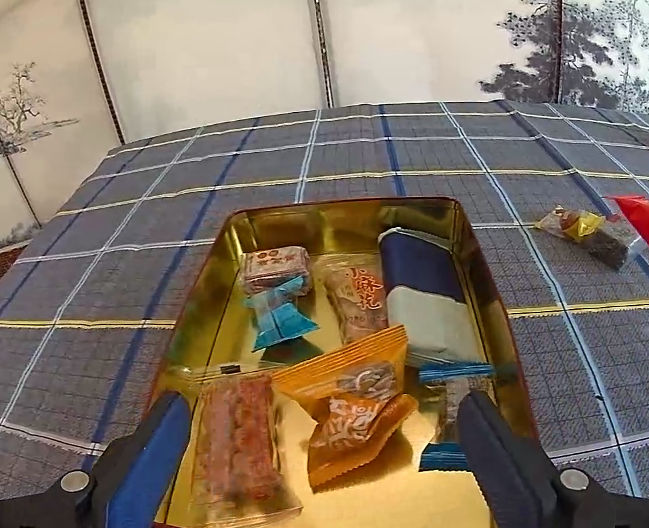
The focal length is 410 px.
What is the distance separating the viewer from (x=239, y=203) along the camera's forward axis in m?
0.43

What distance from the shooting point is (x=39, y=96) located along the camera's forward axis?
814 millimetres

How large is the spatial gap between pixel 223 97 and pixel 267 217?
61.4 cm

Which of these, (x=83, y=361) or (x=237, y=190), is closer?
(x=83, y=361)

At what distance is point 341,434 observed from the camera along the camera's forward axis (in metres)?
0.18

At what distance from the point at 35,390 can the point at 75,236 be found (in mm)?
241

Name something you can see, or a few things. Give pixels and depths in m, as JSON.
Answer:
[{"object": "yellow-wrapped sweet", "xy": [573, 221], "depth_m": 0.307}, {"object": "desk", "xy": [627, 368], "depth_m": 0.207}, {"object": "open gold-lined tin", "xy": [187, 327], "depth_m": 0.231}, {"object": "dark grey packet", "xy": [609, 245], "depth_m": 0.279}]

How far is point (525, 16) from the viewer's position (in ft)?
2.13

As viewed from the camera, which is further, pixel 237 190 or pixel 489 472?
pixel 237 190

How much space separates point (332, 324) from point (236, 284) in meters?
0.09

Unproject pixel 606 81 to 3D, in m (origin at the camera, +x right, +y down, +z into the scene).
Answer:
(0.646, -0.430, 0.713)

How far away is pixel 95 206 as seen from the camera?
1.636ft

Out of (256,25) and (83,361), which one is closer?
(83,361)

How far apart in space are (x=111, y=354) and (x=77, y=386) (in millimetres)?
37

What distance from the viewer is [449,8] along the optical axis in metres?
0.67

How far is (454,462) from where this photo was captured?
0.18 metres

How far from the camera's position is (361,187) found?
42.4 centimetres

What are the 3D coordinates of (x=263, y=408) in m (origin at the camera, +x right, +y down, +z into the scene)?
(-0.031, 0.074, 0.201)
